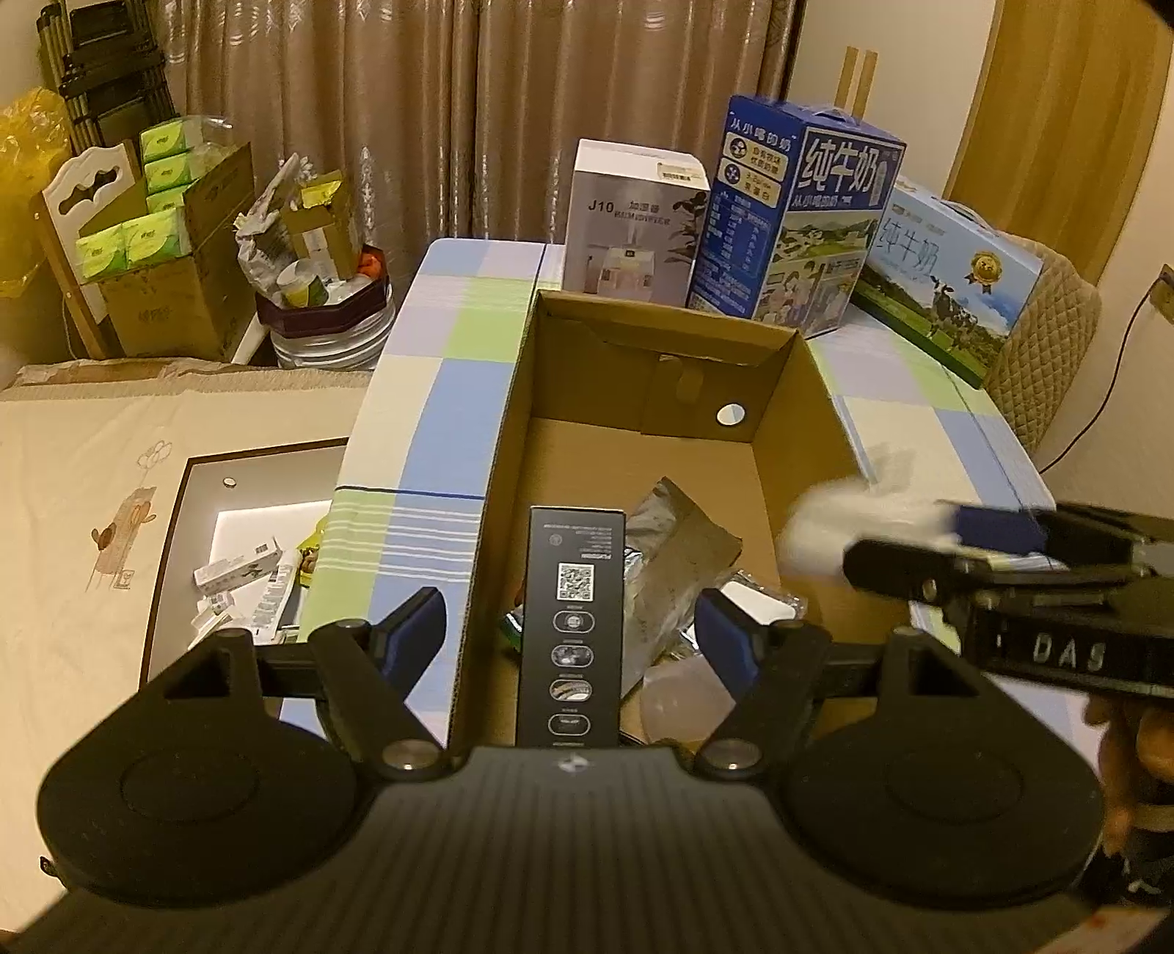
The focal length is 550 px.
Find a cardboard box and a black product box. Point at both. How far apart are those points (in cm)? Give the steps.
Cardboard box: pixel (805, 180), depth ≈ 42.8 cm
Black product box: pixel (572, 627), depth ≈ 22.7 cm
Difference across the image ≈ 39.7 cm
Depth difference = 42.8 − 22.7 = 20.1 cm
Distance = √(difference across the image² + depth difference²) = √(39.7² + 20.1²) = 44.5 cm
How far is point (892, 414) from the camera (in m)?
0.559
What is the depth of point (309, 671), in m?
0.084
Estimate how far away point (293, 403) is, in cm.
85.1
